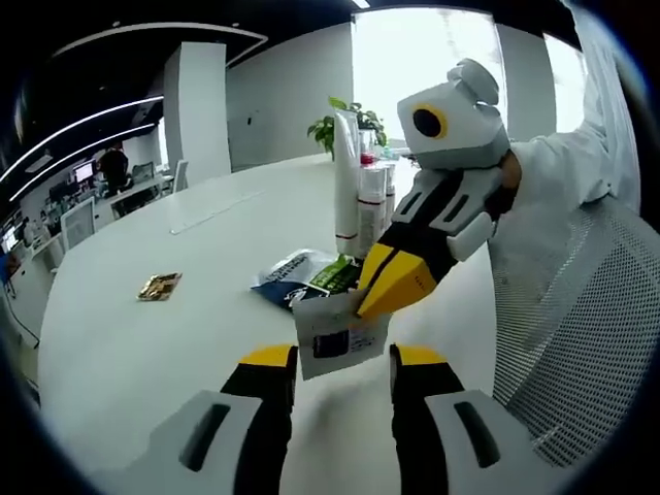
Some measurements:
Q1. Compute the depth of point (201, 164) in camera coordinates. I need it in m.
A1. about 2.346m

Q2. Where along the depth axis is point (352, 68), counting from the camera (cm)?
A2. about 199.3cm

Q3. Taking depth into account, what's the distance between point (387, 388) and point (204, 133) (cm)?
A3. about 316.5cm

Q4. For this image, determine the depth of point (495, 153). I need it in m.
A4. about 0.104m

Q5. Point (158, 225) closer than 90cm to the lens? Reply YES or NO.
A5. YES

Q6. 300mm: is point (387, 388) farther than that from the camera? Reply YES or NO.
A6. NO

